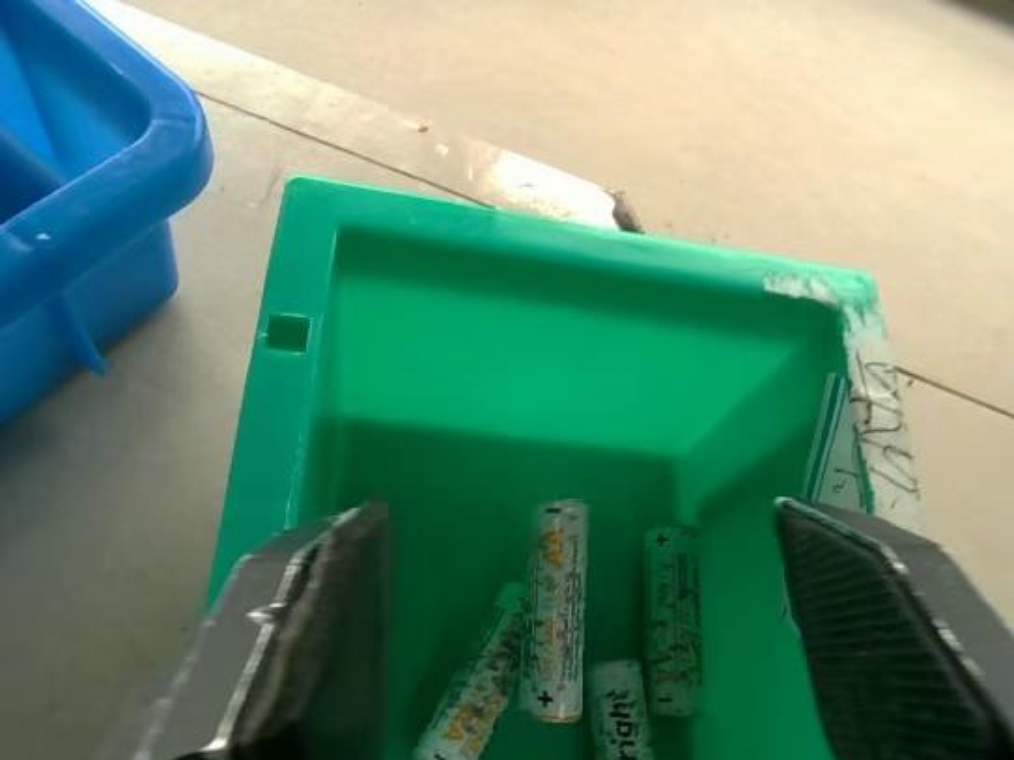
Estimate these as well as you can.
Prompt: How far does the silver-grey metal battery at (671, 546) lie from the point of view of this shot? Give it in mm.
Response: approximately 203 millimetres

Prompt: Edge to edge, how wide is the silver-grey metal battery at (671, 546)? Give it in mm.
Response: approximately 15 millimetres

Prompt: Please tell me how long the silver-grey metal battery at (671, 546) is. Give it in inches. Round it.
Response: approximately 2 inches

